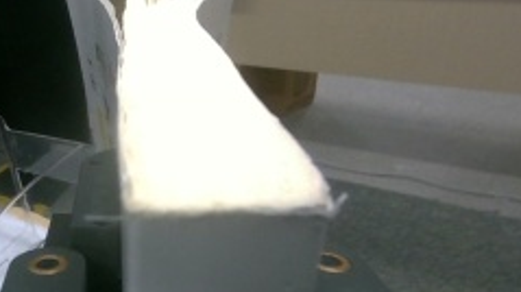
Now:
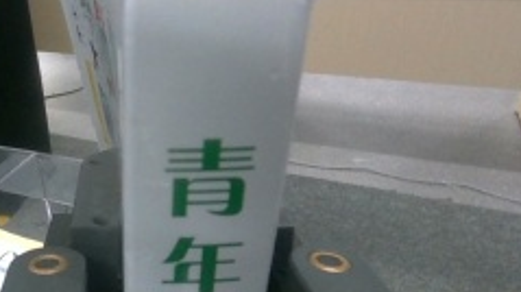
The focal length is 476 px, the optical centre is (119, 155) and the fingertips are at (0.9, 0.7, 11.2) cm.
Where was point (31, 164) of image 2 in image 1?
[77, 154]
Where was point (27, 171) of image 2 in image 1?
[72, 160]
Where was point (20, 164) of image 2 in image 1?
[68, 154]
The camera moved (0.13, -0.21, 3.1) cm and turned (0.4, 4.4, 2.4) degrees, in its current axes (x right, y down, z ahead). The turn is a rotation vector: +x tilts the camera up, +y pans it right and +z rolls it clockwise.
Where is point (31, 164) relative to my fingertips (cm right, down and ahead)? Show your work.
In image 1: (77, 154)
Lens distortion: small
Without the rotation = (77, 154) rotated by (-0.4, -4.4, -2.4) degrees = (40, 160)
Parallax in x = 40 - 31 = 9 px, too small to triangulate
Depth by eye ~ 32.8 cm
Right of the camera = (x - centre x) * depth / focal length = (31 - 119) * 32.8 / 476 = -6.1 cm
Down from the camera = (y - centre y) * depth / focal length = (164 - 155) * 32.8 / 476 = 0.6 cm
Offset = (right, down, depth) - fingertips = (-6.1, 0.6, 32.8) - (0.9, 0.7, 11.2) = (-7.0, -0.1, 21.6) cm
Is that point where the fingertips would close? no
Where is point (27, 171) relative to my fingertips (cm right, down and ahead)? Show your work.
In image 1: (72, 160)
Lens distortion: small
Without the rotation = (72, 160) rotated by (-0.4, -4.4, -2.4) degrees = (35, 166)
Parallax in x = 35 - 27 = 8 px, too small to triangulate
Depth by eye ~ 33.2 cm
Right of the camera = (x - centre x) * depth / focal length = (27 - 119) * 33.2 / 476 = -6.4 cm
Down from the camera = (y - centre y) * depth / focal length = (171 - 155) * 33.2 / 476 = 1.1 cm
Offset = (right, down, depth) - fingertips = (-6.4, 1.1, 33.2) - (0.9, 0.7, 11.2) = (-7.3, 0.4, 22.0) cm
Is that point where the fingertips would close? no
